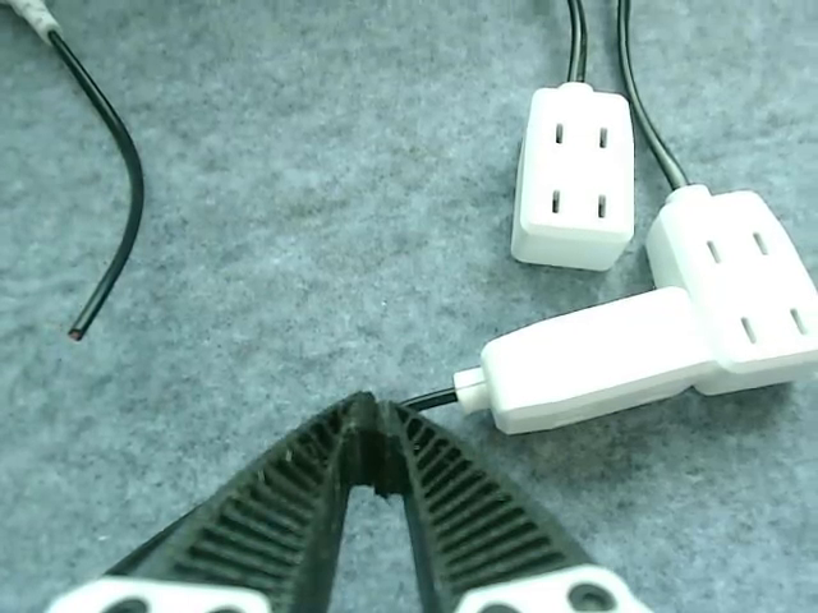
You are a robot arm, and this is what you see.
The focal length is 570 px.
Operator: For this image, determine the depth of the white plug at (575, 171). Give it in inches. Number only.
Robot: 6
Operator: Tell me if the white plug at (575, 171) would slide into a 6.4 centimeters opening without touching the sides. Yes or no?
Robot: yes
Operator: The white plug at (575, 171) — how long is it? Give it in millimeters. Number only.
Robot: 54
